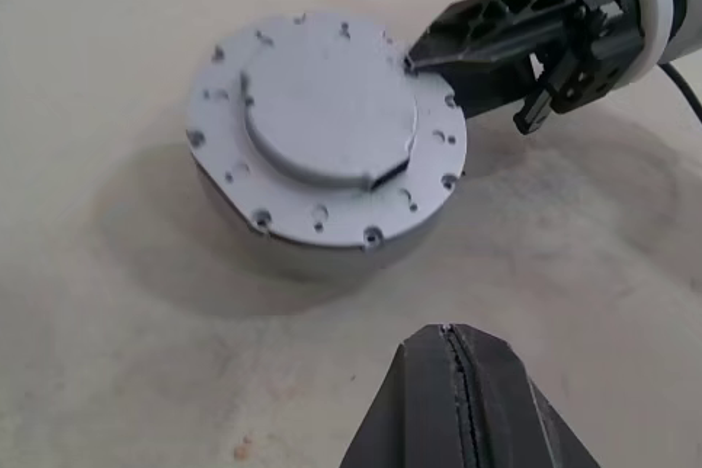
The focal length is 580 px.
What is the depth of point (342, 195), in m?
0.18
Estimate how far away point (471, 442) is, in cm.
6.4
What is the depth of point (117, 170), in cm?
22.5
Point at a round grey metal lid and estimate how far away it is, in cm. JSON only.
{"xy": [333, 147], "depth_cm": 17.9}
